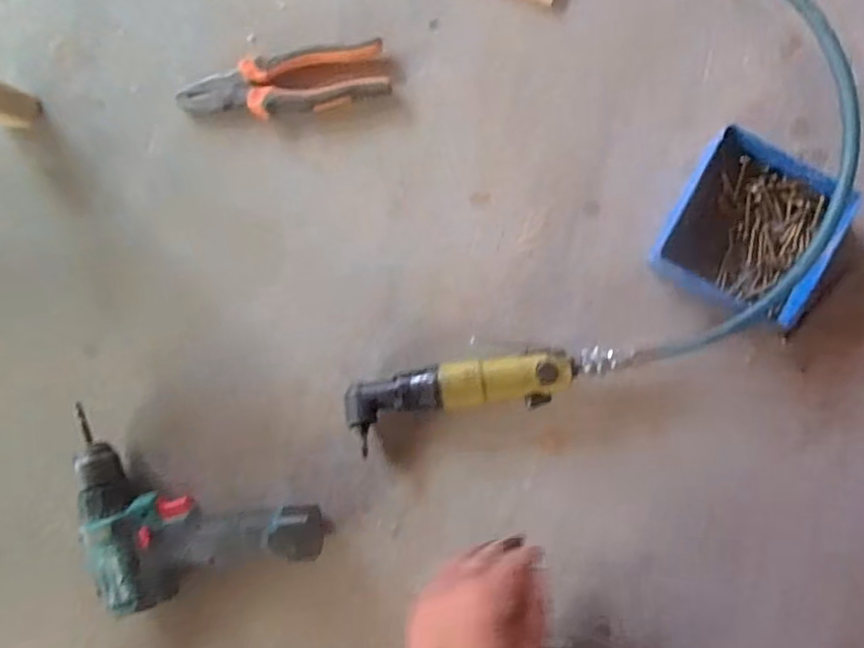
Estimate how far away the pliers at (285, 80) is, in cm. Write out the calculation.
Opposite edges: (176, 102), (395, 68)
Actual size parallel to the image plane ≈ 20.2 cm
Size in the image = sqrt((395 - 176)^2 + (102 - 68)^2) = 222 px
Focal length ≈ 620 px
Depth = focal length * actual size / size in the image = 620 * 20.2 / 222 = 56.4 cm
